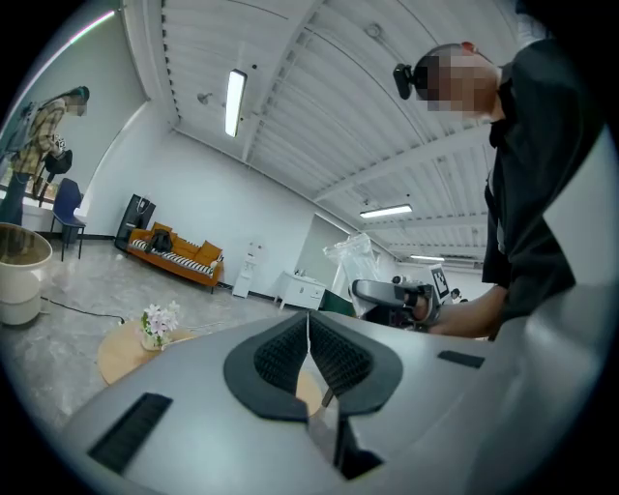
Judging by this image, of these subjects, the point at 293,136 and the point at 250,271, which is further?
the point at 250,271

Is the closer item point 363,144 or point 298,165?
point 363,144

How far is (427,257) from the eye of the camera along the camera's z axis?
4.20m

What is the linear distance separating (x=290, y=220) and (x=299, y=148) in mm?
1796

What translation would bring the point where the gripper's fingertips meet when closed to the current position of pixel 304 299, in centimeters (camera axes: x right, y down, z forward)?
(-12.4, 132.3, 322.6)

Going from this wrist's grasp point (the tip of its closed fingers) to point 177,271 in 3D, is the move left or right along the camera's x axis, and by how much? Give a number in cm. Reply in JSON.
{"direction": "left", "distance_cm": 221.5}

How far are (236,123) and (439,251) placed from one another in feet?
19.83

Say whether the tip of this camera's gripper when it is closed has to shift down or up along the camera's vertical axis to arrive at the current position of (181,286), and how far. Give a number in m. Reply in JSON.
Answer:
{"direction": "down", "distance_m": 0.690}

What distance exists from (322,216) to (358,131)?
2.70 meters

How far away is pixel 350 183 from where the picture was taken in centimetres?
258.9

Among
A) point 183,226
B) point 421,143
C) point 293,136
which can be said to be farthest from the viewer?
point 183,226

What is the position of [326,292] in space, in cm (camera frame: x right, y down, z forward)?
(48.3, 139.6, 385.9)

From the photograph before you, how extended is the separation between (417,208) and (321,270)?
3010mm

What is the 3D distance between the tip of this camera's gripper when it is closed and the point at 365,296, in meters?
0.07

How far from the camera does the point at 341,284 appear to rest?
15.142ft

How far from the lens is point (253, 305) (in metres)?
2.61

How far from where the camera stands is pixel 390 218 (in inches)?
142.65

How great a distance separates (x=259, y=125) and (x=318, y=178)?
1.62 m

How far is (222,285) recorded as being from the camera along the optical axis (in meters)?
2.87

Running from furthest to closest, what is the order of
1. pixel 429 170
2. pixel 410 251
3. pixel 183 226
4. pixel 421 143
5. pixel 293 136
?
pixel 410 251 > pixel 183 226 > pixel 293 136 > pixel 429 170 > pixel 421 143

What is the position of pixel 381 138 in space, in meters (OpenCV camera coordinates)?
(1.005, -1.437, 1.626)

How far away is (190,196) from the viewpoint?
251.9 centimetres

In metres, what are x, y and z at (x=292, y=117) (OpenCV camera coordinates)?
(-0.245, -1.868, 1.756)

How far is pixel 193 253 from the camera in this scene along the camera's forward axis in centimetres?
239.7

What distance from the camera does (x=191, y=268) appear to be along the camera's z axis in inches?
79.64

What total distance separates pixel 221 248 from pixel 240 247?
43.0 centimetres

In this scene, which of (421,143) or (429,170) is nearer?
(421,143)
